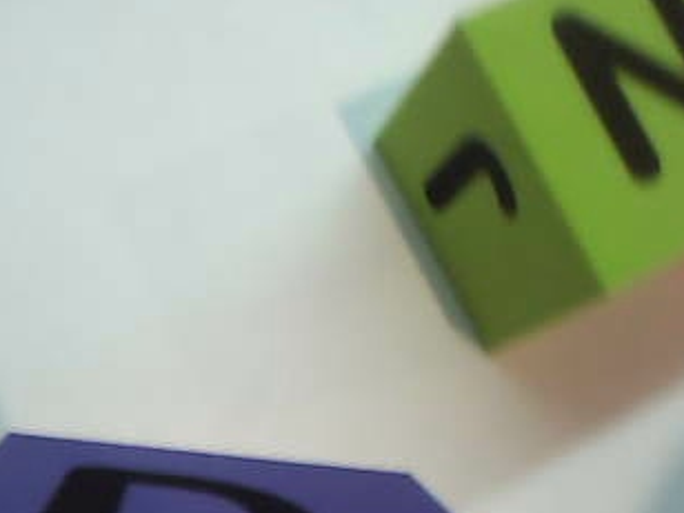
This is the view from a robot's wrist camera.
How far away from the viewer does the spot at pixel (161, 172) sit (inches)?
It's about 7.9 inches away.

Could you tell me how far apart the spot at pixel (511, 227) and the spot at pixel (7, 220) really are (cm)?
About 9.4 centimetres.

